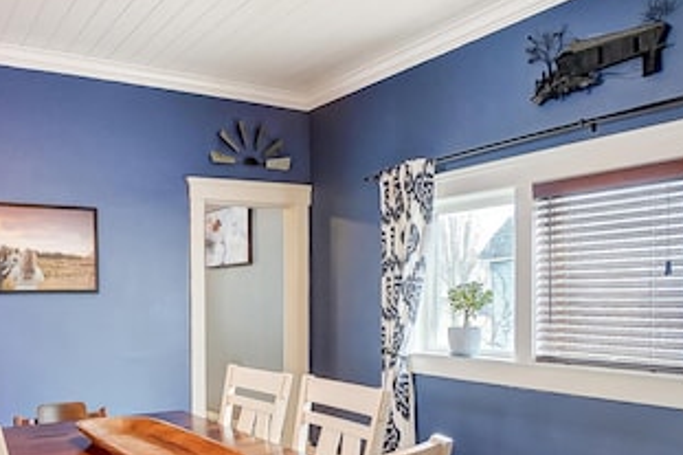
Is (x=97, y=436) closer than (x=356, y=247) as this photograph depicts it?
Yes

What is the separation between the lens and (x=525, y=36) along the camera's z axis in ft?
11.6

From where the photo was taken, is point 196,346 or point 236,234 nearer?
point 196,346

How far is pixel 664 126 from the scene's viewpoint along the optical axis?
9.70ft

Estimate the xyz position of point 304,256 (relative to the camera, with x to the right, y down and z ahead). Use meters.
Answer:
(-0.29, 0.23, 4.82)

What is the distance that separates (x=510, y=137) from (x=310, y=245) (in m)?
1.80

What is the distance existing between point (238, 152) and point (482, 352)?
7.00ft

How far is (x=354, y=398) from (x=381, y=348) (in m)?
2.09

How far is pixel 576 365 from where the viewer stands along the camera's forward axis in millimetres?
3233

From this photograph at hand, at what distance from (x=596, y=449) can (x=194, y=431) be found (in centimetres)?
189

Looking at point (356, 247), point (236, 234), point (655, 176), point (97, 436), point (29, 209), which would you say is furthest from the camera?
point (236, 234)

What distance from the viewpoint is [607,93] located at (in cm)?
317

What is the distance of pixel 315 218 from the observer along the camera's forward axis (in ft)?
16.0

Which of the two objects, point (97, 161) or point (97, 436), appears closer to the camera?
point (97, 436)

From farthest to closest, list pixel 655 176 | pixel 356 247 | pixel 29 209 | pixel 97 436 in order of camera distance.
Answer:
1. pixel 356 247
2. pixel 29 209
3. pixel 655 176
4. pixel 97 436

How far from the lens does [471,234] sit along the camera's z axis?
391 centimetres

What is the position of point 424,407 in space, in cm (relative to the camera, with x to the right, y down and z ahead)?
(49, 108, 386)

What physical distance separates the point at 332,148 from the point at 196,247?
123 centimetres

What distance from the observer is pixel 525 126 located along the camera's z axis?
350cm

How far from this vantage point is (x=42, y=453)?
1928 millimetres

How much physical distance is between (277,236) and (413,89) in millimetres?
2050

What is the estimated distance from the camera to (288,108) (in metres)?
4.91

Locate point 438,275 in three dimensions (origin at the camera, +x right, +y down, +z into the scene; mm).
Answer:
(571, 312, 4068)
